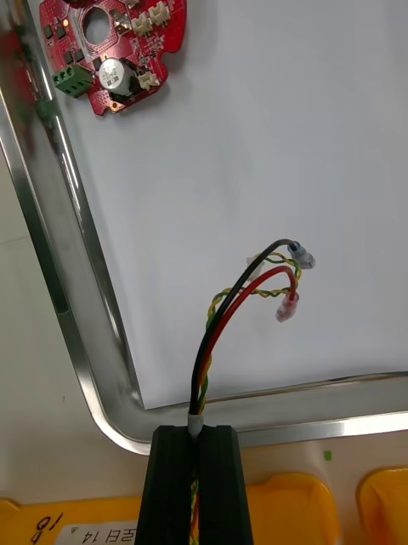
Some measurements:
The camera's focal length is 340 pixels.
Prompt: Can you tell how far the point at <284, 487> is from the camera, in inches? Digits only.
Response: 9.0

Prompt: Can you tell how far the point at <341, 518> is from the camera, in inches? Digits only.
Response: 9.3

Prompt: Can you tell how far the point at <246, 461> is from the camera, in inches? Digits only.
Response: 9.3

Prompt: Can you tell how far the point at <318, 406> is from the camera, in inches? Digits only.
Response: 7.8

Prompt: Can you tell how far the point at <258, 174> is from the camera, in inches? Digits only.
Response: 7.6

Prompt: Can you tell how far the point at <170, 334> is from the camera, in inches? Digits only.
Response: 8.7

